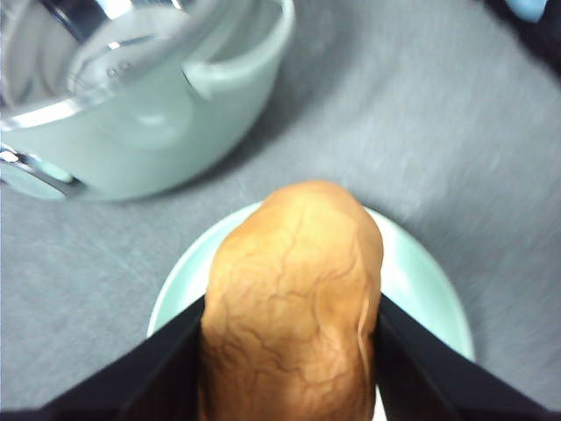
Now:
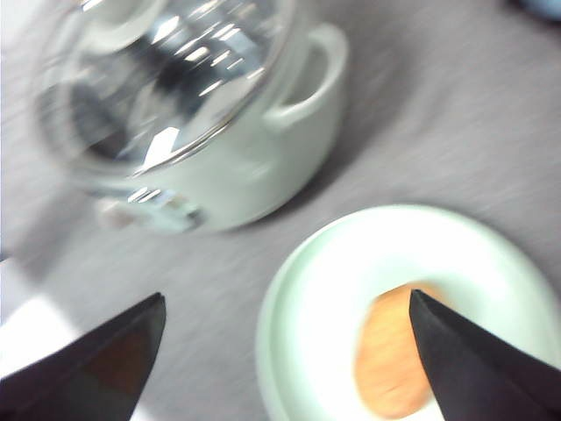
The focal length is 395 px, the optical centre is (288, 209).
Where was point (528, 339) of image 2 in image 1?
hidden
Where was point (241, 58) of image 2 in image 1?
out of view
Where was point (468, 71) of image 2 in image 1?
[415, 53]
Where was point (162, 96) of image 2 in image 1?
[42, 11]
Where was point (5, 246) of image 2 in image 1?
out of view
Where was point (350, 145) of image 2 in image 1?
[277, 116]
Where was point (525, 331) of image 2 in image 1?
hidden
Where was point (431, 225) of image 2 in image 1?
hidden
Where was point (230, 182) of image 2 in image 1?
[120, 150]
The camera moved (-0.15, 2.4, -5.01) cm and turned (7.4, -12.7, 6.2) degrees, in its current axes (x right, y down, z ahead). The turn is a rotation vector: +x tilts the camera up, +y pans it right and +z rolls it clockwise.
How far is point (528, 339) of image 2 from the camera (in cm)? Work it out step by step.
In image 1: hidden, so can't triangulate
Depth: about 25.6 cm
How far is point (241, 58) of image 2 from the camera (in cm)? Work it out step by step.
In image 1: out of view, so can't triangulate
Depth: about 40.8 cm
